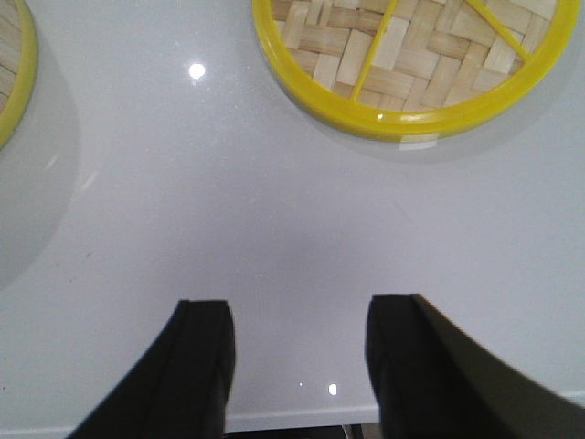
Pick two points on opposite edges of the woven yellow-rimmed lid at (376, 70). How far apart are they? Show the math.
Real size ≈ 17.7 cm
Opposite edges: (273, 70), (547, 70)
Apparent size = 547 - 273 = 274 px
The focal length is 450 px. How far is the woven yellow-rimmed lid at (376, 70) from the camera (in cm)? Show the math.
Distance = focal length · real size / apparent size = 450 · 17.7 / 274 = 29.1 cm
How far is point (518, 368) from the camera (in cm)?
27.5
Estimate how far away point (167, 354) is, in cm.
8.9
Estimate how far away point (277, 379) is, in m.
0.290
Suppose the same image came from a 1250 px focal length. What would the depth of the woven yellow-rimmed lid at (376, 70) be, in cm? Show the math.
Distance = focal length · real size / apparent size = 1250 · 17.7 / 274 = 80.7 cm
